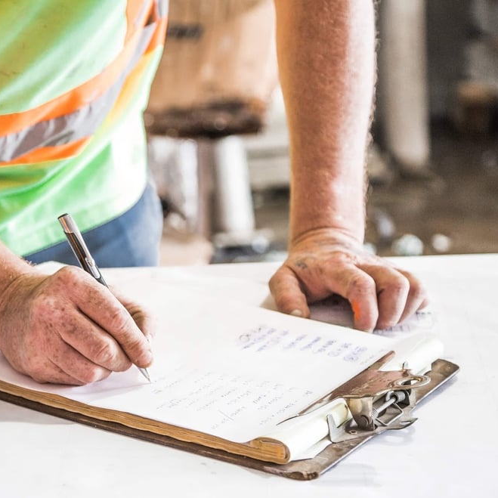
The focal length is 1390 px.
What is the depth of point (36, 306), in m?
0.930
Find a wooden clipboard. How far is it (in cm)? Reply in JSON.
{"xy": [276, 468], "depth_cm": 83.8}
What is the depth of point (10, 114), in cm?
114.4
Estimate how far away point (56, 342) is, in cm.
92.7
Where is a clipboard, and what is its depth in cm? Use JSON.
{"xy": [289, 470], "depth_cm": 83.6}
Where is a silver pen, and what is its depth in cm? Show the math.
Pixel: (85, 258)
Endpoints: (63, 215), (150, 380)
Apparent size = sqrt((150 - 63)^2 + (380 - 215)^2) = 187 px
Physical size ≈ 13.4 cm
Distance = focal length * physical size / apparent size = 1390 * 13.4 / 187 = 99.6 cm
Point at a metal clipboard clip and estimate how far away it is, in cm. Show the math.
Pixel: (374, 401)
Endpoints: (328, 425), (426, 375)
Apparent size = sqrt((426 - 328)^2 + (425 - 375)^2) = 110 px
Physical size ≈ 7.0 cm
Distance = focal length * physical size / apparent size = 1390 * 7.0 / 110 = 88.5 cm
